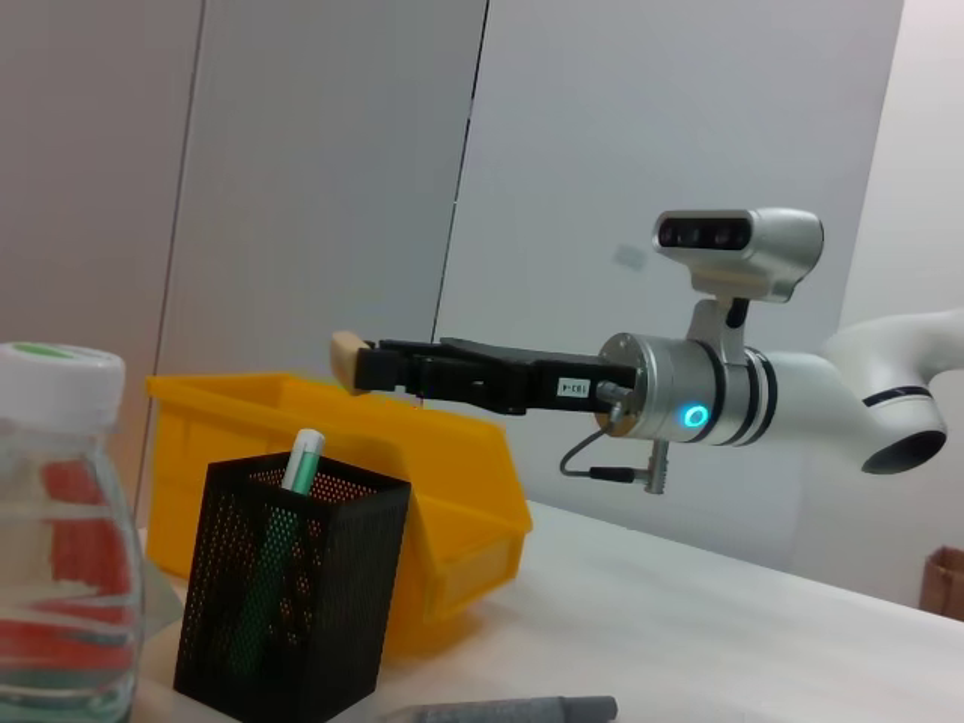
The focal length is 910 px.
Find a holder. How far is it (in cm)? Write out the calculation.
Location: (288, 604)
Endpoints: (192, 560), (392, 597)
Span in the image = sqrt((392 - 192)^2 + (597 - 560)^2) = 203 px
Physical span ≈ 9.9 cm
Distance from the camera = focal length * physical span / span in the image = 910 * 9.9 / 203 = 44.4 cm
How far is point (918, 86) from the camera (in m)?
2.496
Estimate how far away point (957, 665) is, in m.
0.673
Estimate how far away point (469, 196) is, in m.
1.010
